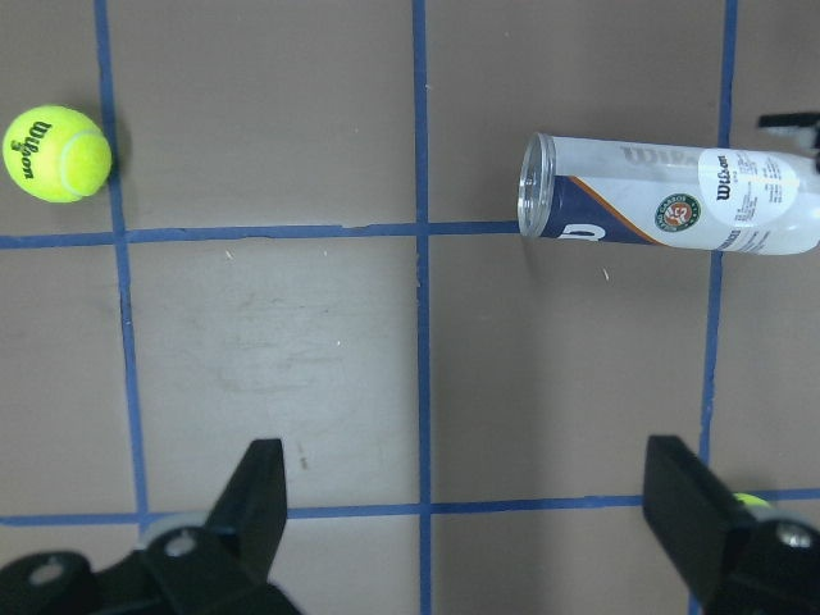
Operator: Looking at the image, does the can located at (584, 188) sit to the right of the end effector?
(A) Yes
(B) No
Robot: (A)
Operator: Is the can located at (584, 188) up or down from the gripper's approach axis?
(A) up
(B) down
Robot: (A)
